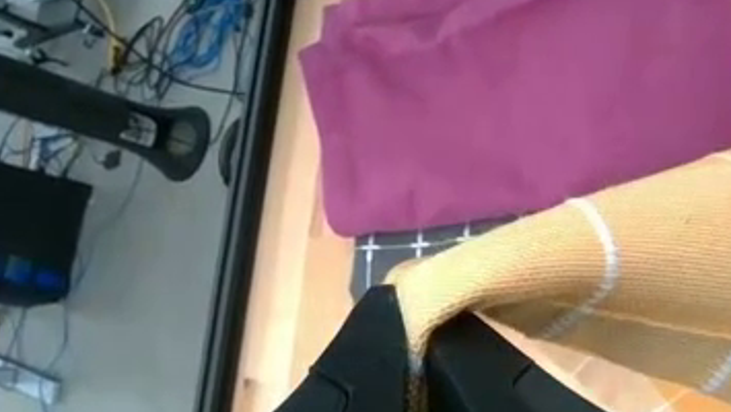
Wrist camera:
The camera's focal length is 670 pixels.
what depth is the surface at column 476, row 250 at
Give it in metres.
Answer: I'd estimate 0.099 metres.
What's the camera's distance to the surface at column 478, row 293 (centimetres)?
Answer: About 9.5 centimetres.
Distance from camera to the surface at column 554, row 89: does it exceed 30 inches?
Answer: no
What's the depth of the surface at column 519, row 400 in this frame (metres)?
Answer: The surface at column 519, row 400 sits about 0.067 metres away.
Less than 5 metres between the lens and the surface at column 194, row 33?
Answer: yes
